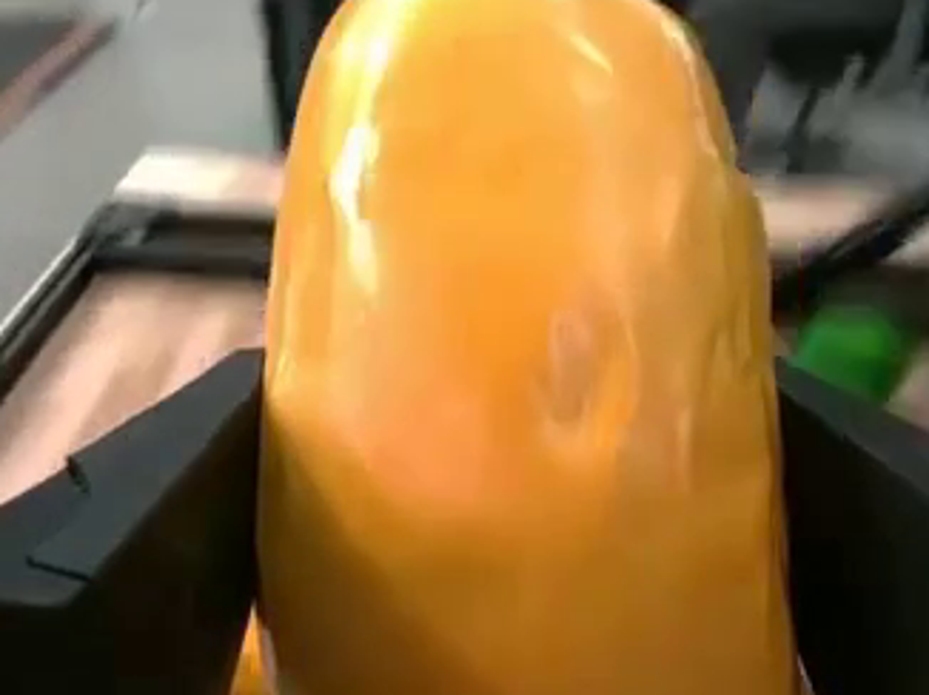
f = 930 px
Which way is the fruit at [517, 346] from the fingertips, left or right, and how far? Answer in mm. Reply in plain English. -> Lining my fingers up with the fruit at [517, 346] takes a sideways move of 3 mm left.
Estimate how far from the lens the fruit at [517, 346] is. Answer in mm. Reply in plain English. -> The fruit at [517, 346] lies at roughly 82 mm from the camera.
